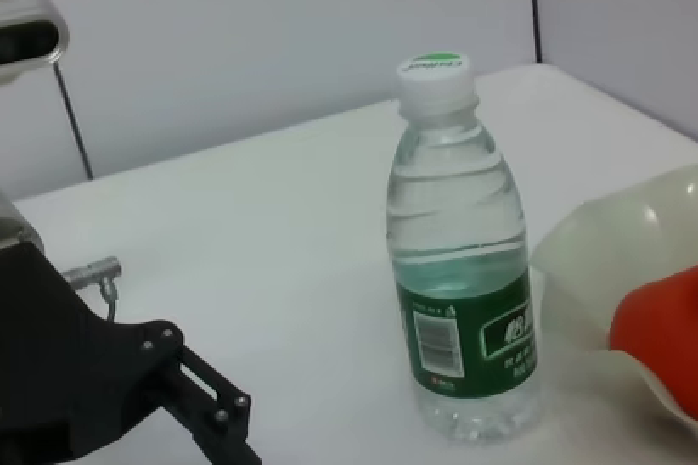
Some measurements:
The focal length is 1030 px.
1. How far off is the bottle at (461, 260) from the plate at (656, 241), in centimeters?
Just about 16.8 centimeters.
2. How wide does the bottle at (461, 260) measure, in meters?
My estimate is 0.059 meters.
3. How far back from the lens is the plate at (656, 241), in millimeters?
Somewhere near 551 millimeters.
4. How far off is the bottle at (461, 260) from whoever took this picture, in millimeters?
Estimated at 436 millimeters.
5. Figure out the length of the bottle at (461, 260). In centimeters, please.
I make the bottle at (461, 260) about 18.0 centimeters.
